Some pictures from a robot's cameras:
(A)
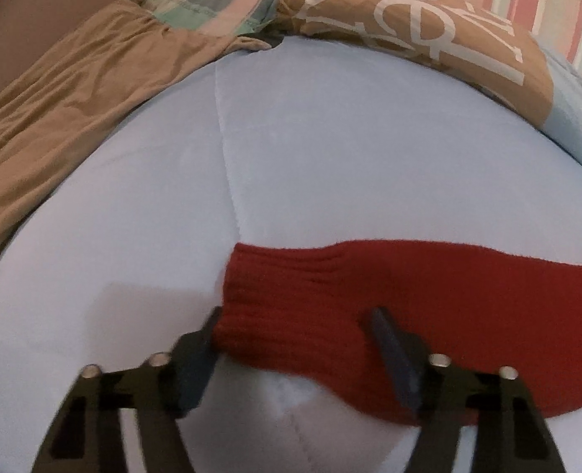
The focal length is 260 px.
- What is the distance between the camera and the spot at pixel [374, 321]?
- 10.6 centimeters
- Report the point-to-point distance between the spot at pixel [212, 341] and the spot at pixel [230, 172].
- 12.0 centimeters
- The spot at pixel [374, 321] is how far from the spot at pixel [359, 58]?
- 42.0 centimeters
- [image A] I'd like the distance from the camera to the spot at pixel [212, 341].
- 9.3 centimeters
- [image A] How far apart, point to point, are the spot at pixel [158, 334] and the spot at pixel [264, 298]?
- 5.8 centimeters
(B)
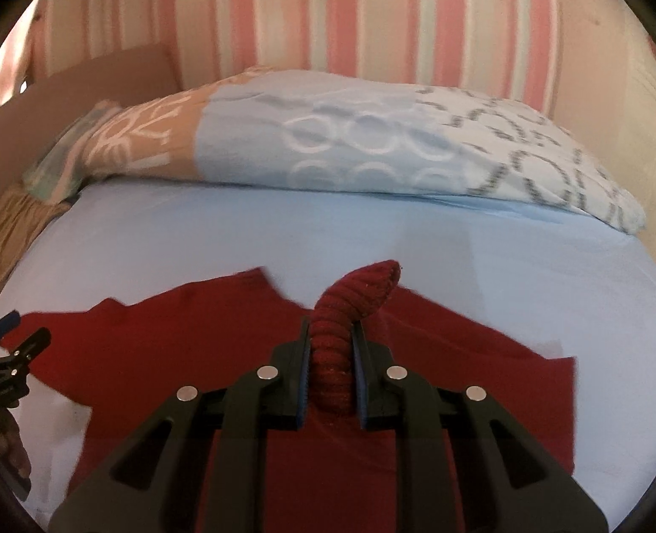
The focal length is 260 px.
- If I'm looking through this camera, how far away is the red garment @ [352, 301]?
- 10.2 centimeters
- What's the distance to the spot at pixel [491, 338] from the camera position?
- 22.5 centimeters
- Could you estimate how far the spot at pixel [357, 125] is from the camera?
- 38.8 centimeters
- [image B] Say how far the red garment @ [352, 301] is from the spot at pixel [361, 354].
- 2.3 centimeters
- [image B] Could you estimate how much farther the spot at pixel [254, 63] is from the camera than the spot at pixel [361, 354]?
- 96.2 centimeters
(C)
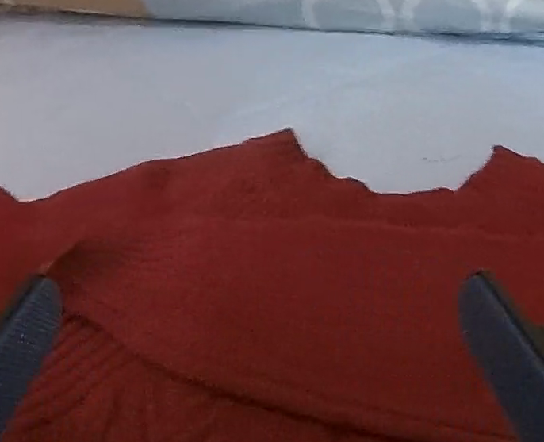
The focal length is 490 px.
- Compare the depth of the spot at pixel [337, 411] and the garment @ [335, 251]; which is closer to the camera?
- the spot at pixel [337, 411]
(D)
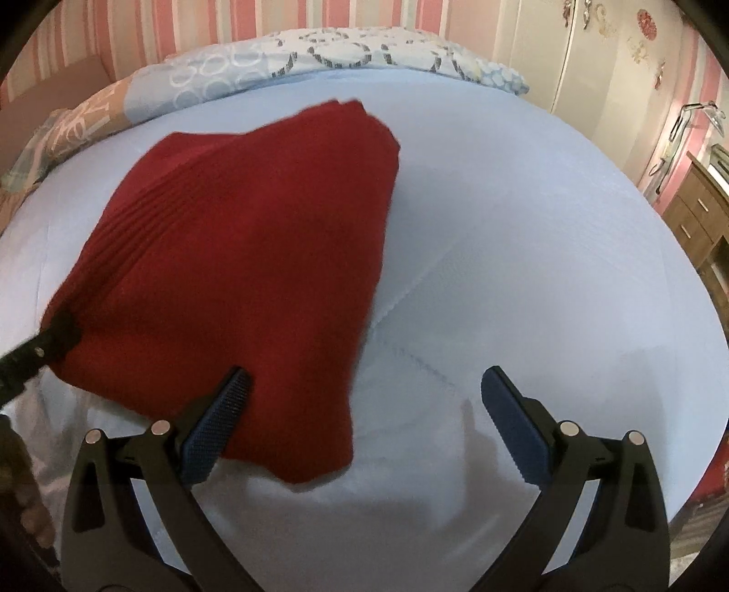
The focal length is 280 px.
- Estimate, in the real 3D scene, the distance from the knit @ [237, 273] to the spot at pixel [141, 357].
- 7.0 centimeters
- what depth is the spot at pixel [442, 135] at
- 35.6 centimeters
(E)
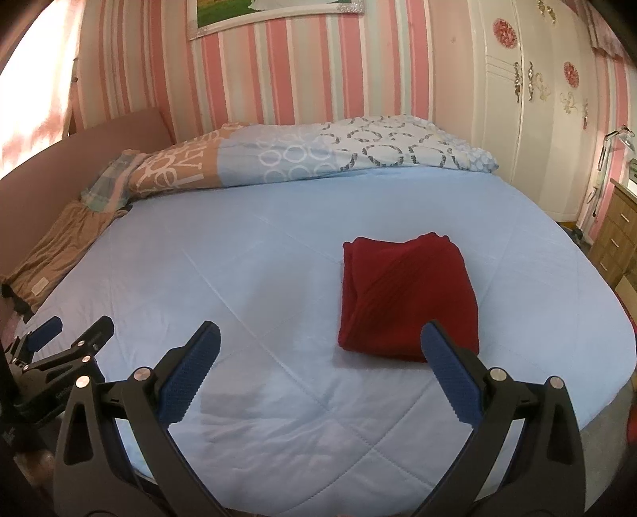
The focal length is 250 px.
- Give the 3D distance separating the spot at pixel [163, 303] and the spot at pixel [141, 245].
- 36.3 centimeters
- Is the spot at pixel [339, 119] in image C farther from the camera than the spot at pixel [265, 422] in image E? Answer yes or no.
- yes
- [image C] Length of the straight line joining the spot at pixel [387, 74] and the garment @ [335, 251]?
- 22.0 centimeters
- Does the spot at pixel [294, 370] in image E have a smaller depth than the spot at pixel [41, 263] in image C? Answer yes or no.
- no
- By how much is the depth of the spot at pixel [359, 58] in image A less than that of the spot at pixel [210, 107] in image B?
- 8.9 centimeters
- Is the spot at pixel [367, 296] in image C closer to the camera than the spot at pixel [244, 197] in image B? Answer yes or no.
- yes
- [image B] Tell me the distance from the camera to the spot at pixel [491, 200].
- 38.7 centimeters
